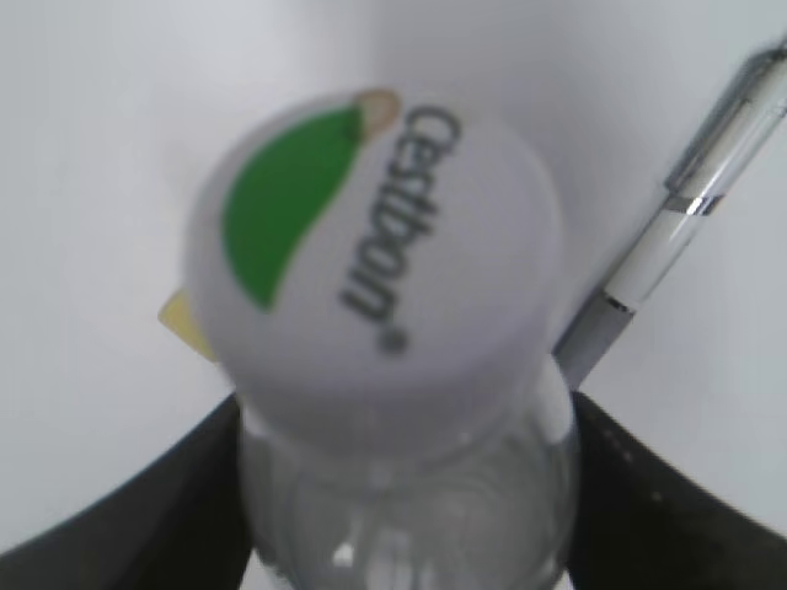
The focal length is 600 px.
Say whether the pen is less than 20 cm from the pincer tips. yes
